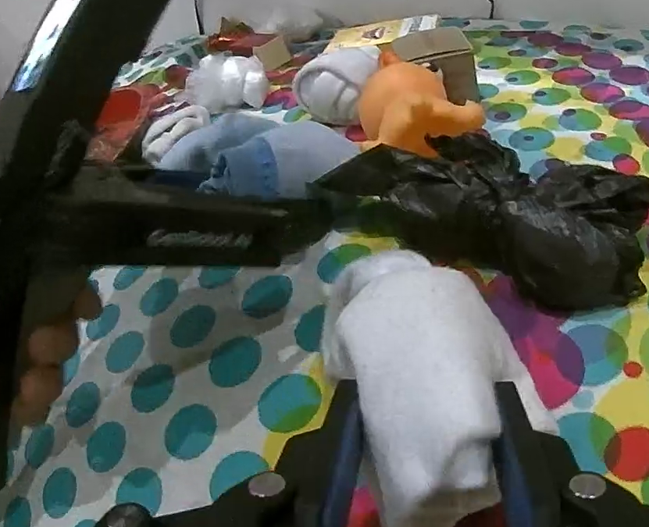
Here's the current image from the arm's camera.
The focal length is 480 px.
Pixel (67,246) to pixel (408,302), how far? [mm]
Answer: 99mm
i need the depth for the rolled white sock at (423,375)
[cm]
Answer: 10cm
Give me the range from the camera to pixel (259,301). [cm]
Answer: 21cm
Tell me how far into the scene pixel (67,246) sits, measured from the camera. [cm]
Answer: 13cm
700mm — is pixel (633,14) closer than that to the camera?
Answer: Yep
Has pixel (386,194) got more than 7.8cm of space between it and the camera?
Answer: Yep
